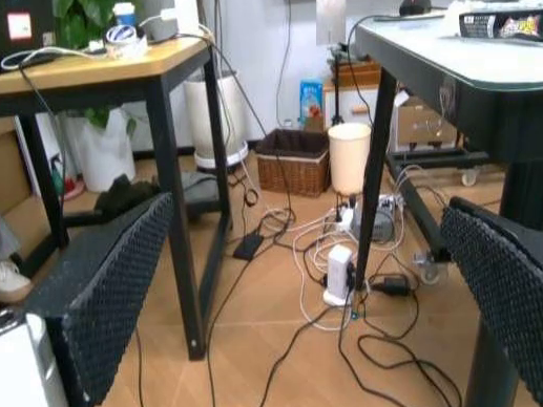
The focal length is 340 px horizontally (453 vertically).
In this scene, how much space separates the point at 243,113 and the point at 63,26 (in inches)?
44.61

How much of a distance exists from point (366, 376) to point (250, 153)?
177.7 centimetres

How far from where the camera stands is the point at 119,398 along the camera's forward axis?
105.7 centimetres

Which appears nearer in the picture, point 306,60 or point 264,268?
point 264,268

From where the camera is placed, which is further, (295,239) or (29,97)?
(295,239)

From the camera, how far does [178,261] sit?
102.0 cm

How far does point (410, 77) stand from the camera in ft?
1.302

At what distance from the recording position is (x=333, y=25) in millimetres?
1943

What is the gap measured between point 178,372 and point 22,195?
6.392 ft

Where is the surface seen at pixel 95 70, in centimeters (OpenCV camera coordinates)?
(-43.7, -24.7, 84.7)

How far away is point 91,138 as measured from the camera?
2.228 meters

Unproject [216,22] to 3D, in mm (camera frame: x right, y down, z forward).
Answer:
(-393, -986, 2466)

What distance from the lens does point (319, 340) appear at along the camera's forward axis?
3.778ft

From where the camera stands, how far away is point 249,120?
2638 mm

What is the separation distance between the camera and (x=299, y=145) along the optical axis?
218.1 cm

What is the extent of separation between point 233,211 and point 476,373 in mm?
1613

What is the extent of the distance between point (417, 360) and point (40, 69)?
1267 mm

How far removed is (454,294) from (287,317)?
633 millimetres

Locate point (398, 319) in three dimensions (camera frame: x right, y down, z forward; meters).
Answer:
(0.453, 0.309, 1.189)

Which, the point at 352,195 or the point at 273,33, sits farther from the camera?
the point at 273,33

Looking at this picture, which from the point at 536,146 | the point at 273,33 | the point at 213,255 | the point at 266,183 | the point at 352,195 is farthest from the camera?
the point at 273,33

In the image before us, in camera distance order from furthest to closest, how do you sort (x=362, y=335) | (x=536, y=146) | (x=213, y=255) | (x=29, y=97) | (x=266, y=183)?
(x=266, y=183) → (x=213, y=255) → (x=362, y=335) → (x=29, y=97) → (x=536, y=146)

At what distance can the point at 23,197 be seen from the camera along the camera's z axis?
7.802 ft
